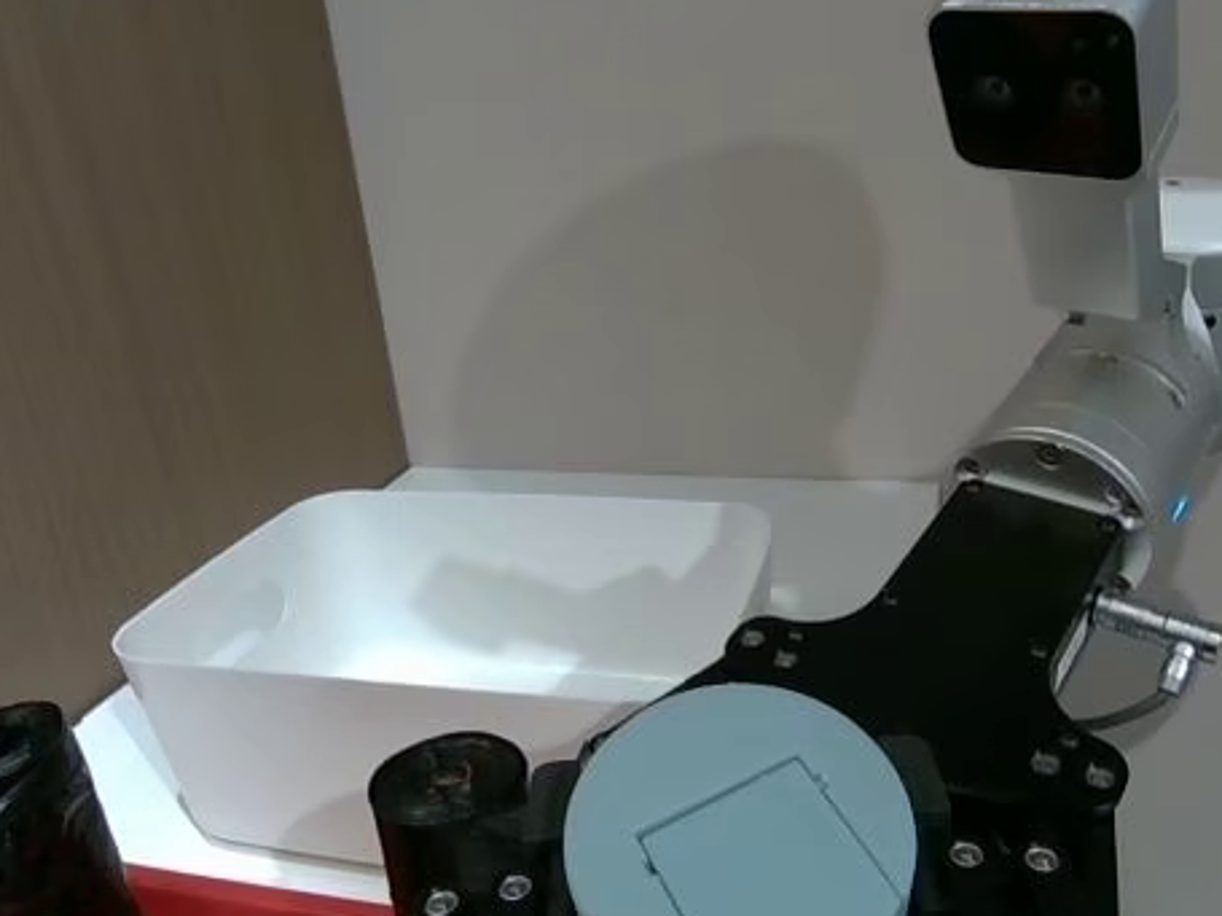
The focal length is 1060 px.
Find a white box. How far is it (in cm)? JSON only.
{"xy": [377, 621], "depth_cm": 67.0}
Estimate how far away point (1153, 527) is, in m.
0.27
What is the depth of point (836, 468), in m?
0.90
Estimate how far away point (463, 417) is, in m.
0.97
